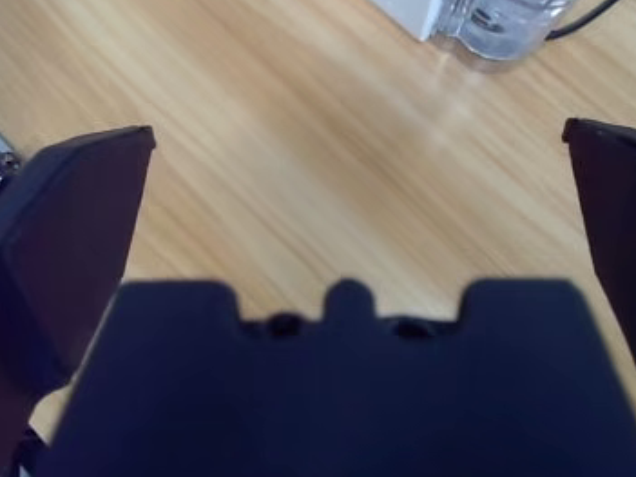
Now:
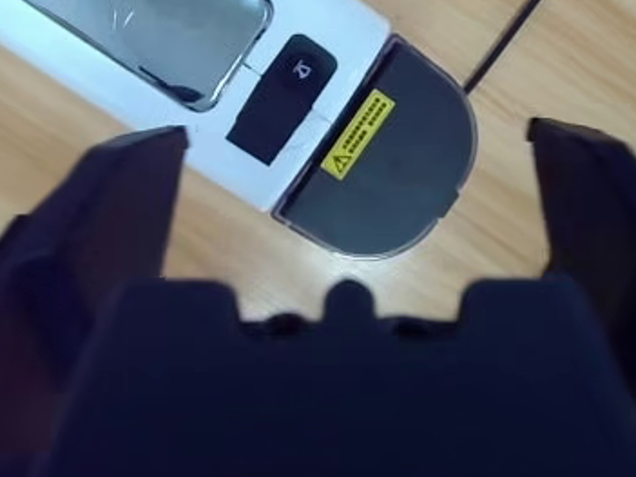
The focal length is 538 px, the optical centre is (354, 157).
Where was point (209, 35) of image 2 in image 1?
out of view
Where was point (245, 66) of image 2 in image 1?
out of view
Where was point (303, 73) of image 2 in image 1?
out of view
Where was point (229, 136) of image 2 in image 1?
out of view
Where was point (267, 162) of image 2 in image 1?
out of view
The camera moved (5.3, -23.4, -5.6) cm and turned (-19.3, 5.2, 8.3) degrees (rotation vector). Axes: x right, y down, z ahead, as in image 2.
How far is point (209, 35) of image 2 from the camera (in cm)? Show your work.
Same point in image 1: out of view, so can't triangulate
Estimated depth ≈ 18.9 cm
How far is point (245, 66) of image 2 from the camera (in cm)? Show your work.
Same point in image 1: out of view, so can't triangulate
Estimated depth ≈ 19.0 cm
